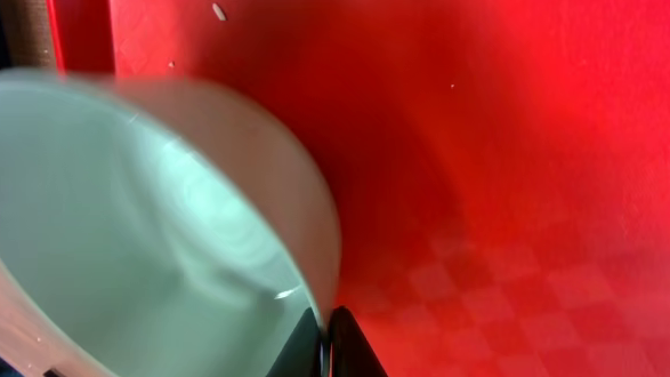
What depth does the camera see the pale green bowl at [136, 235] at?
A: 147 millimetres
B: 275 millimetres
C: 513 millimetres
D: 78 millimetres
A: 147 millimetres
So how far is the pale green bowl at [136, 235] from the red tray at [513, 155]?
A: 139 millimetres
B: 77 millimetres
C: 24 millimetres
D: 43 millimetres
A: 139 millimetres
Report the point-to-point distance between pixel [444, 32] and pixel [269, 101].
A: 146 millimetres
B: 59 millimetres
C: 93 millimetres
B: 59 millimetres
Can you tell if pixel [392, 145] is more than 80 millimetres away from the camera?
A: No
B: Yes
B: Yes
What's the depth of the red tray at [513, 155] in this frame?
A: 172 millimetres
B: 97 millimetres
B: 97 millimetres
